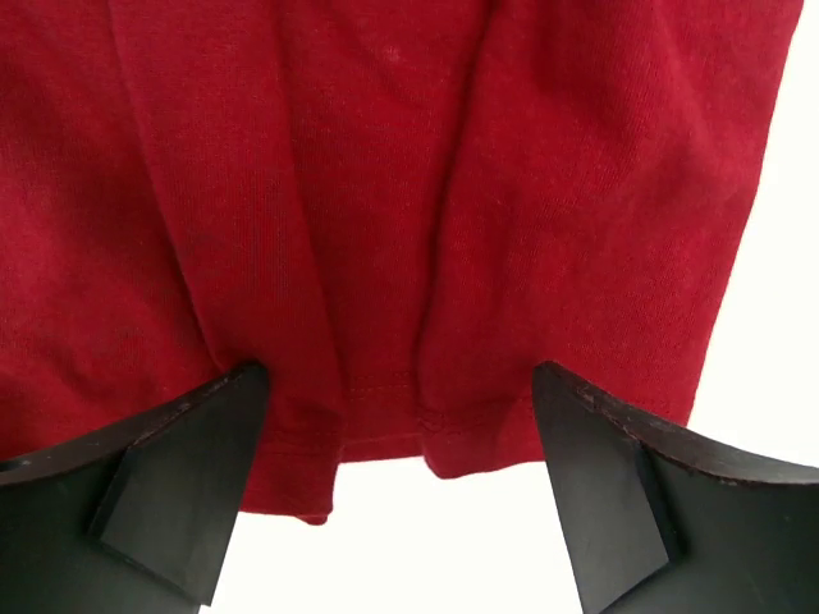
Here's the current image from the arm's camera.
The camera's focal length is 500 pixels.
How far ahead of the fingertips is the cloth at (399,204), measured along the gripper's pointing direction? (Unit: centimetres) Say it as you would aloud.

two centimetres

